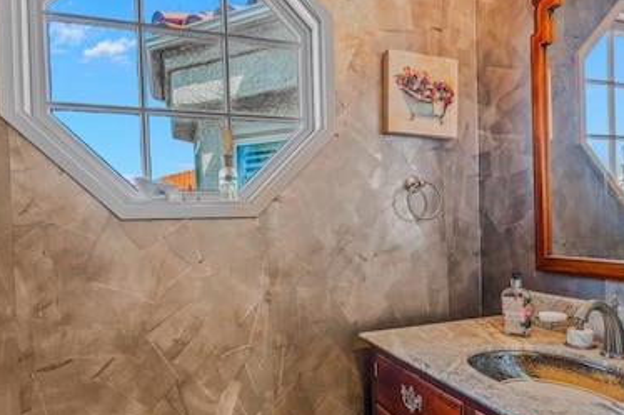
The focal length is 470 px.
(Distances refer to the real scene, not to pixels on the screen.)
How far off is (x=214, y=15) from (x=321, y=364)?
1.35 meters

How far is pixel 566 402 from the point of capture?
0.99 metres

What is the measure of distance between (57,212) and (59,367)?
48 centimetres

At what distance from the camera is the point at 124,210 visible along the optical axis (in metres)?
1.52

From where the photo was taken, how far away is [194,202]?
161cm

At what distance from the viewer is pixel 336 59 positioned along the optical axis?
5.91 feet

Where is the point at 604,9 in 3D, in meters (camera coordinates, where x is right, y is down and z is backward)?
(0.94, -0.63, -1.50)

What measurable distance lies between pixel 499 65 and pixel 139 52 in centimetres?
138

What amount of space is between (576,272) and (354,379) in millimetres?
891

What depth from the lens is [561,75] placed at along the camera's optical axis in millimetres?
1650

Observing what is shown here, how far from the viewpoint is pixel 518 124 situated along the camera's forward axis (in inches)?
71.4

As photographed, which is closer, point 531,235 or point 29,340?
point 29,340

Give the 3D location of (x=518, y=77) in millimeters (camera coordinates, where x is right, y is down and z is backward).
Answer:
(802, -501, -1819)

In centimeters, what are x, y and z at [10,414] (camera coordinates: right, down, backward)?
(-91, 63, -141)

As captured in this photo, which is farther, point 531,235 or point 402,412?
point 531,235

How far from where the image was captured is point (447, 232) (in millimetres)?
1955

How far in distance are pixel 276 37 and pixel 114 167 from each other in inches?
30.5

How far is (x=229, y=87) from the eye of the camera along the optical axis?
1.76m

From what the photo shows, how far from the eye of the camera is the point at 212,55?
1.76 m

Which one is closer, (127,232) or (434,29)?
(127,232)

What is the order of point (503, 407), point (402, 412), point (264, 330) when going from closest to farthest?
point (503, 407), point (402, 412), point (264, 330)

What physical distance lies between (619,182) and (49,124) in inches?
70.5

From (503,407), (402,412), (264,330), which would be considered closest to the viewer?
(503,407)
